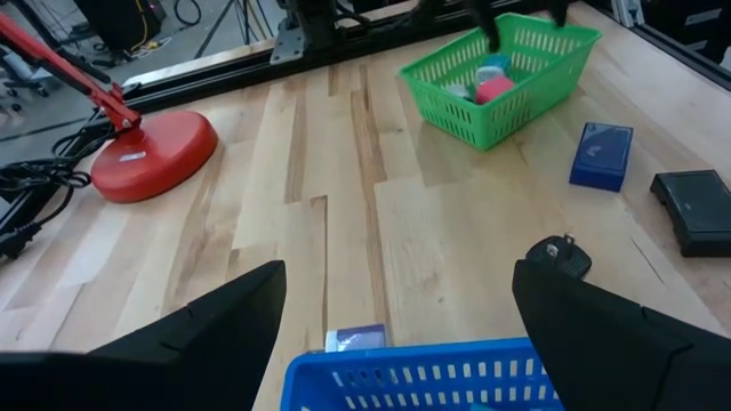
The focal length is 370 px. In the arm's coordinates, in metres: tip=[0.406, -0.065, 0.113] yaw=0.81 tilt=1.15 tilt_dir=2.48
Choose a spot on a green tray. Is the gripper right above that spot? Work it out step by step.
Green tray: at (549, 50)
Where the gripper would land: (433, 384)
Error right in the image ≈ 0.157 m
Error up in the image ≈ 0.311 m
Image right, in the arm's axes = (cos(yaw), sin(yaw)) = (cos(0.81), sin(0.81)) = (0.689, 0.724)
Image up, in the arm's axes = (-sin(yaw), cos(yaw)) = (-0.724, 0.689)
Move = error right × image right + error up × image up = 0.157 × (0.689, 0.724) + 0.311 × (-0.724, 0.689) = (-0.117, 0.328) m
New position = tip + move = (0.406, -0.065) + (-0.117, 0.328) = (0.289, 0.263) m
Length of the move = √((-0.117)² + 0.328²) = 0.348 m
Lined up (within 0.02 m)? 0.348 ≥ 0.02, so no
